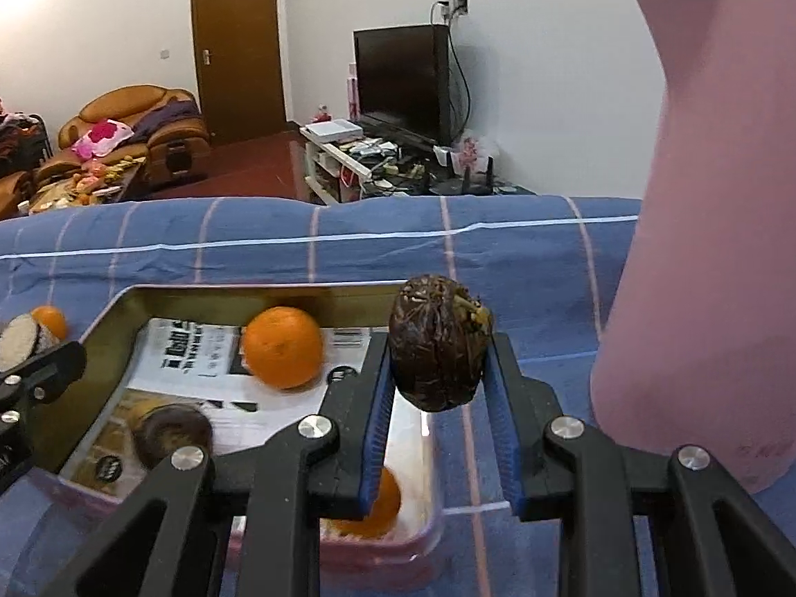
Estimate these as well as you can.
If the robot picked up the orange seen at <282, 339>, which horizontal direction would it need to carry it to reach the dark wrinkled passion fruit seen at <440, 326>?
Right.
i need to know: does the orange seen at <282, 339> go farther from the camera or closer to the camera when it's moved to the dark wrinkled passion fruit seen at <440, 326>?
Closer.
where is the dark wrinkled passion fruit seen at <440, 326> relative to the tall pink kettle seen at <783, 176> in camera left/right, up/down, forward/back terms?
Left: 9.6 centimeters, down: 4.0 centimeters and forward: 1.8 centimeters.
